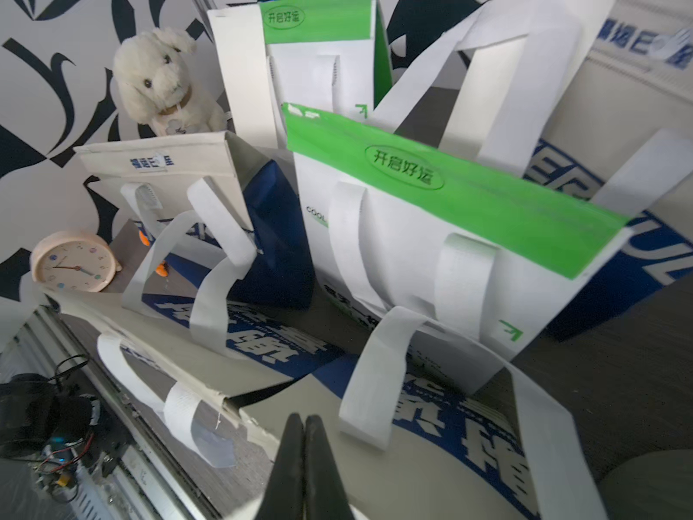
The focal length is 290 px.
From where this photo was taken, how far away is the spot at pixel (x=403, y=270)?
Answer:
8 in.
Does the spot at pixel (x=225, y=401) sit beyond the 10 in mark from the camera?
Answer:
No.
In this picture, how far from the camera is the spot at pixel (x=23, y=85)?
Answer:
18 in.
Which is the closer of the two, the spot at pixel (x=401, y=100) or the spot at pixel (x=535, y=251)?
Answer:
The spot at pixel (x=535, y=251).
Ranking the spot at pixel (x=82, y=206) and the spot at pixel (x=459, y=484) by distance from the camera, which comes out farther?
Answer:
The spot at pixel (x=82, y=206).
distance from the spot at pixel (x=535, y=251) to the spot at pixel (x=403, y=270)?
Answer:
3 in.
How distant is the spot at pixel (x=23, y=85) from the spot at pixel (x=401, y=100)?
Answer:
26 in.
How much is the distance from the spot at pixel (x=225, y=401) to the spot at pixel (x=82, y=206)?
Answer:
28 in.
